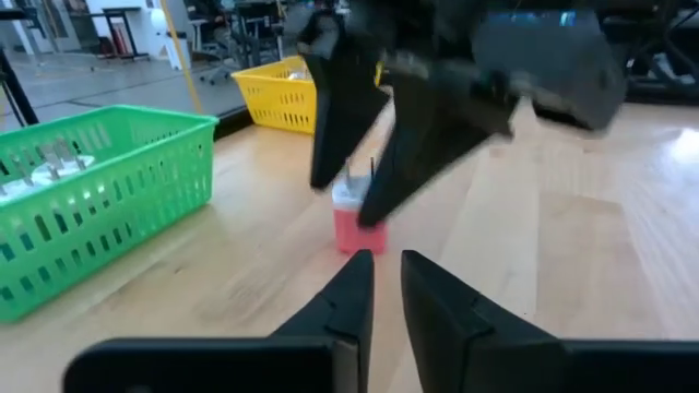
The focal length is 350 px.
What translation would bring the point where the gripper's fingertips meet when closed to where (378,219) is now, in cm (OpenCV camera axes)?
(0.2, -1.0, 5.7)

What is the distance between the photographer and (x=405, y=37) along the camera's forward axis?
0.489 ft

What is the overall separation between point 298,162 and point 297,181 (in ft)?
0.128

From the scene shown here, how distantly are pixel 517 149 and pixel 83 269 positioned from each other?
12.77 inches

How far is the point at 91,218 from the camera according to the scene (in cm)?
17.5

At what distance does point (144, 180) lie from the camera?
0.197m

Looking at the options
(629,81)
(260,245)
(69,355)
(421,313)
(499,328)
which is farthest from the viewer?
(629,81)

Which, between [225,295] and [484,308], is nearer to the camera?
[484,308]

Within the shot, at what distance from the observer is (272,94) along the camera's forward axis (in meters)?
0.355

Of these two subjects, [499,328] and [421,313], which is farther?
[421,313]

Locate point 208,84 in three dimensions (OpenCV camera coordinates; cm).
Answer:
(-153.7, -123.9, 375.4)

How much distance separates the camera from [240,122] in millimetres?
388

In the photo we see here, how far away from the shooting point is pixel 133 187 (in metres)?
0.192

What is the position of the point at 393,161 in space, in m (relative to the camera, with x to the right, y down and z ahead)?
(0.017, -0.017, 0.149)

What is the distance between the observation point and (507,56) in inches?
3.81

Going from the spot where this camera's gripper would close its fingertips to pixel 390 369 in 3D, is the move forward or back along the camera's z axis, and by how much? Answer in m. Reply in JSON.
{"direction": "forward", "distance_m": 0.023}

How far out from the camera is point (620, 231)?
202 mm

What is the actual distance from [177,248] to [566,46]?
0.669ft

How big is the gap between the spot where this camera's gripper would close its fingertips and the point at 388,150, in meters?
0.058

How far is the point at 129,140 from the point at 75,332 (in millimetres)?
166

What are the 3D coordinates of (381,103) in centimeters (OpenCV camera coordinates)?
(1.8, -5.9, 21.3)

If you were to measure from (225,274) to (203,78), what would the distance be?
431.2cm

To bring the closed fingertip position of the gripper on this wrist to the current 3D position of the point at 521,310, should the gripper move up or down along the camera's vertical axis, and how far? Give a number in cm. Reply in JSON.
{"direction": "down", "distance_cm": 2.9}

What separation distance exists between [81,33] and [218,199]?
5470 mm

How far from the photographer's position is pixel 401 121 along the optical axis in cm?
14.5

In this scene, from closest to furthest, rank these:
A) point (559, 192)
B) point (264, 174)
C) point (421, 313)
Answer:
1. point (421, 313)
2. point (559, 192)
3. point (264, 174)

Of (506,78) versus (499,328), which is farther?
(506,78)
